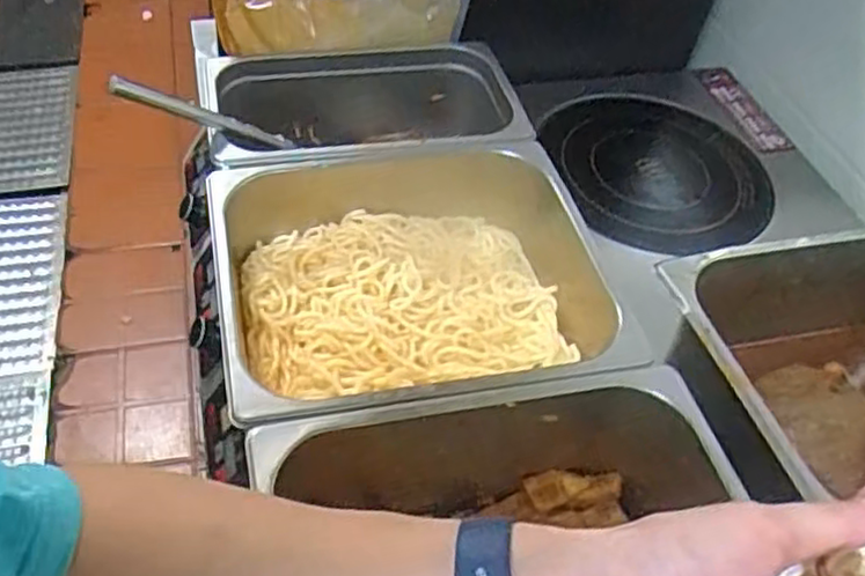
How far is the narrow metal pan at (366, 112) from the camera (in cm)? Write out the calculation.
Edge pixels: (209, 136), (524, 110)
Real span ≈ 34.3 cm
Span in the image = √((524 − 209)² + (136 − 110)²) = 316 px
Focal length ≈ 790 px
Distance from the camera = focal length × real span ÷ span in the image = 790 × 34.3 ÷ 316 = 85.7 cm
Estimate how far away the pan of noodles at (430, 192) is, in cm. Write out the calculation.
Edge pixels: (225, 392), (641, 331)
Real span ≈ 37.0 cm
Span in the image = √((641 − 225)² + (392 − 331)²) = 420 px
Distance from the camera = focal length × real span ÷ span in the image = 790 × 37.0 ÷ 420 = 69.6 cm
